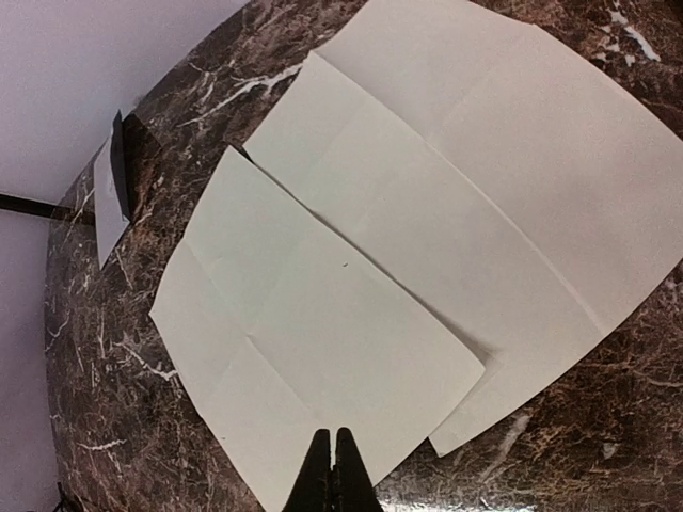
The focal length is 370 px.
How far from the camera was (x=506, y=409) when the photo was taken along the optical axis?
145mm

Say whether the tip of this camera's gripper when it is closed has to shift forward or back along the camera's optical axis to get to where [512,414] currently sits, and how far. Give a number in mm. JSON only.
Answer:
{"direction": "forward", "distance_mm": 50}

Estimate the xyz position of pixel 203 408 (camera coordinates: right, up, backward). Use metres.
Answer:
(-0.105, -0.123, -0.270)

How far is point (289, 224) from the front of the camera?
0.777ft

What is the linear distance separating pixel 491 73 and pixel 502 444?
0.188 metres

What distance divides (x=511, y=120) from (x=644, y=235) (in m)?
0.085

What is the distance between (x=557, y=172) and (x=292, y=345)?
0.582 feet

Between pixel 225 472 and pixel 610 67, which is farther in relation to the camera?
pixel 225 472

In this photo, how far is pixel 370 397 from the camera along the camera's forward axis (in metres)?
0.187

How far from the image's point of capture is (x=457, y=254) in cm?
17.0

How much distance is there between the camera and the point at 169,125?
37.2cm

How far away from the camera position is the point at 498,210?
0.160m

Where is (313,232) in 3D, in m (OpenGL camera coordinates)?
(-0.011, 0.015, -0.224)

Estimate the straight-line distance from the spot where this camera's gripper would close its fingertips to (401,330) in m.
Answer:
0.096

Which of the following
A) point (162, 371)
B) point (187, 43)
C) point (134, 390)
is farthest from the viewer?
point (187, 43)

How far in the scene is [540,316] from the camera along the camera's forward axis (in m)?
0.143

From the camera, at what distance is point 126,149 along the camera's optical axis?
44.6 cm

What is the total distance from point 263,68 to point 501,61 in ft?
0.652

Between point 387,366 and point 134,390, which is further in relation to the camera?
point 134,390

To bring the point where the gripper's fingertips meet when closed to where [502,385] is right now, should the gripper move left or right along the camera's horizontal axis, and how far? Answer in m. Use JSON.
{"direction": "right", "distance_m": 0.078}

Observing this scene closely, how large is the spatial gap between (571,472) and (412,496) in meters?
0.084

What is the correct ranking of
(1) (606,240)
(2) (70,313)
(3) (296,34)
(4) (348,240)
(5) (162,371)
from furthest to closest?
(2) (70,313) → (5) (162,371) → (3) (296,34) → (4) (348,240) → (1) (606,240)

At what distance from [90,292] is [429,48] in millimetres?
535

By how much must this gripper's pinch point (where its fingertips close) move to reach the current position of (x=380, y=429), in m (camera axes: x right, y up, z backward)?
(0.026, -0.040, -0.087)

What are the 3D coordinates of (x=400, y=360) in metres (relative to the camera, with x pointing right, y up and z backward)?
(0.035, -0.052, -0.180)

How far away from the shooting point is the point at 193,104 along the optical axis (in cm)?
34.5

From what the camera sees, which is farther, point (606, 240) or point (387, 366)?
point (387, 366)
